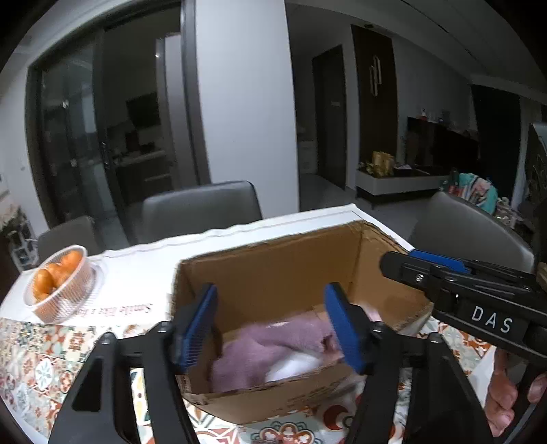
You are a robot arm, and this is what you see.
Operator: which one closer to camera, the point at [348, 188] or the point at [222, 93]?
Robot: the point at [222, 93]
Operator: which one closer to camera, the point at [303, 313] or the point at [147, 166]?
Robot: the point at [303, 313]
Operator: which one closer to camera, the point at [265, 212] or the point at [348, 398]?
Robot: the point at [348, 398]
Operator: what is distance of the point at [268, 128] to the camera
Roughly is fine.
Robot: around 1.2 m
